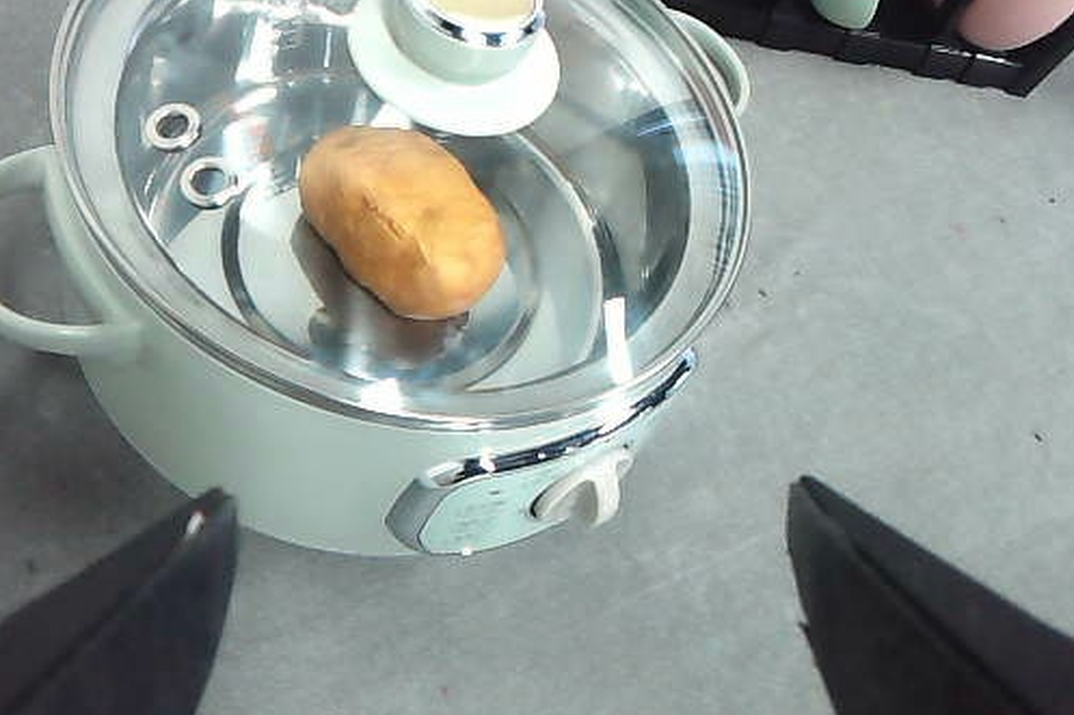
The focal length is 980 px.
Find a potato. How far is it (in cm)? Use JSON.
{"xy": [392, 199], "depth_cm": 37.0}
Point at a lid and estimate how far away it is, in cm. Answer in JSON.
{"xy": [204, 68], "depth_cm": 38.3}
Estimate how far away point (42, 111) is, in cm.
46.7
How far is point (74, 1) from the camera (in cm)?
32.2
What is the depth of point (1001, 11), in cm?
62.1
